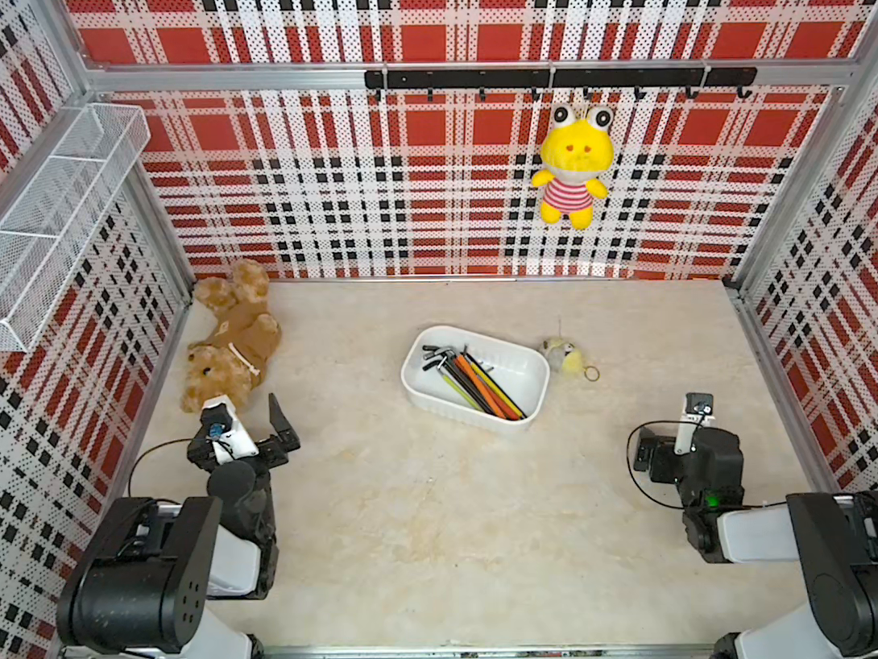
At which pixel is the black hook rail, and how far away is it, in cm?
(534, 79), 90.4 cm
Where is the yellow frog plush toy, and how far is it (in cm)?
(576, 148), 93.0 cm
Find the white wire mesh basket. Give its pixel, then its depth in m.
(0, 304), 0.695 m
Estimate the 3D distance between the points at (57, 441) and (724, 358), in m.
1.13
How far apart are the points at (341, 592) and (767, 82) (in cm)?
103.1
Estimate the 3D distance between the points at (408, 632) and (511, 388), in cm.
44.1
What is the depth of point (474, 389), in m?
1.05
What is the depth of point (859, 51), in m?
0.90
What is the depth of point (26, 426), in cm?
80.5
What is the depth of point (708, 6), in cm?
85.9
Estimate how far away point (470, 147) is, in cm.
104.9
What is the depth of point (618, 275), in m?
1.28
